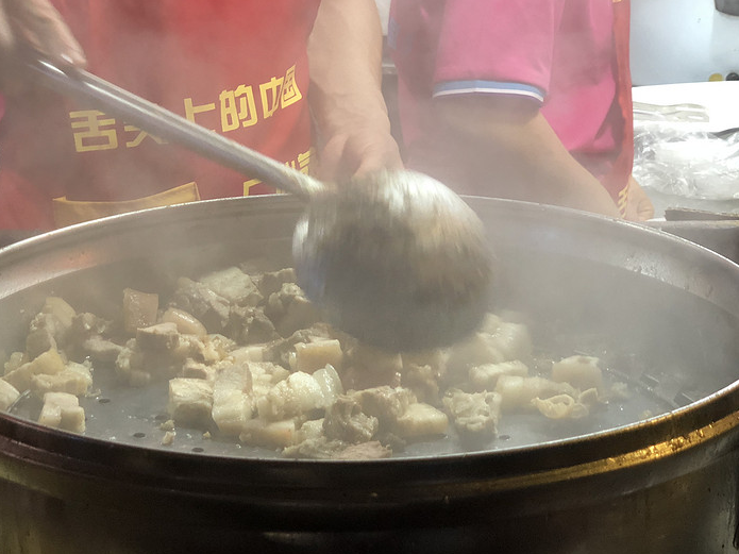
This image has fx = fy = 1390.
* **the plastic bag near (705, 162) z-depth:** 1.890 m.
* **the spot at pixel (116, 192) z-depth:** 1.388 m.
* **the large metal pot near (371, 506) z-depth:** 0.922 m.
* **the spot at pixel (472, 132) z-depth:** 1.572 m.
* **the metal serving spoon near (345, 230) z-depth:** 1.103 m.
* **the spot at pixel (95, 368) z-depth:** 1.203 m.
